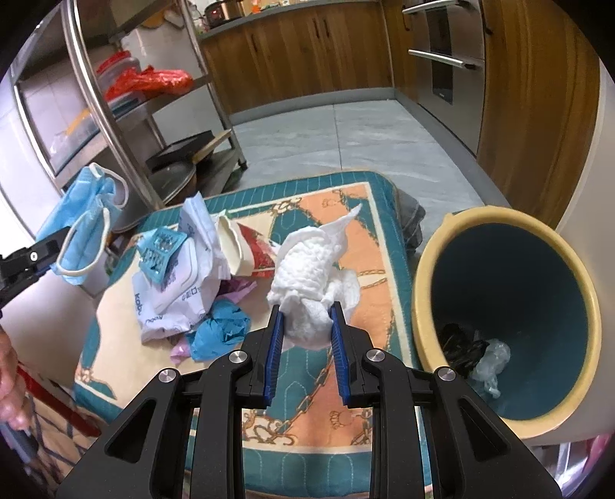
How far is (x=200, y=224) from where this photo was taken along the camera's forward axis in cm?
21.3

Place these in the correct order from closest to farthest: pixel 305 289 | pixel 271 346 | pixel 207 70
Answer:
pixel 271 346
pixel 305 289
pixel 207 70

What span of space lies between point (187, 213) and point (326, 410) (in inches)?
9.12

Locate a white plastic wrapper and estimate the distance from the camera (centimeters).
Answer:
(181,284), 22.5 centimeters

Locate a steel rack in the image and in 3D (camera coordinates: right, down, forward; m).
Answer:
[127, 127], at (-0.378, -0.266, 0.332)

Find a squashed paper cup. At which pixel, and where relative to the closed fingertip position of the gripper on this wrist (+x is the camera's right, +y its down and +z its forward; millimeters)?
(246,250), offset (-60, -40, 93)

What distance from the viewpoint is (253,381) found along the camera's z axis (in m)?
0.070

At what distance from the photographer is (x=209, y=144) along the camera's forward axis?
70.2 cm

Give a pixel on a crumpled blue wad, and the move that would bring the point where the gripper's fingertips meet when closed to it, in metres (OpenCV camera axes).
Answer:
[219, 330], offset (-0.082, 0.034, 0.070)

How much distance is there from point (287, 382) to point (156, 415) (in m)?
0.164

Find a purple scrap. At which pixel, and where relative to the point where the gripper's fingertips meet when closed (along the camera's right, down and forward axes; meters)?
(235, 286), offset (-0.077, -0.003, 0.108)

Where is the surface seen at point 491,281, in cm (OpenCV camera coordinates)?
(27.3, 4.1, 27.3)

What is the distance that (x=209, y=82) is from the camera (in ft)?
2.097

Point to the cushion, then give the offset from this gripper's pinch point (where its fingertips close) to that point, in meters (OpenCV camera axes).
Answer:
[369, 238], offset (0.071, -0.055, 0.144)

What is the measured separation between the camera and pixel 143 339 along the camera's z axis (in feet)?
0.771

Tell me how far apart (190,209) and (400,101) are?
1518 mm

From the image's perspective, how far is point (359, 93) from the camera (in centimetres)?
130.0

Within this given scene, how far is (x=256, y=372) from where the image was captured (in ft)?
0.242

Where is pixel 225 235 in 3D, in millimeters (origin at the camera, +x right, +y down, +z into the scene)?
(-89, -20, 242)

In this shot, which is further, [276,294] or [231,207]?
[231,207]

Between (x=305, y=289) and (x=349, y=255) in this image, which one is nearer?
(x=305, y=289)

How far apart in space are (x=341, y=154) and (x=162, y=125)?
849 mm

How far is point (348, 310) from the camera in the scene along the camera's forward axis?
0.128 meters
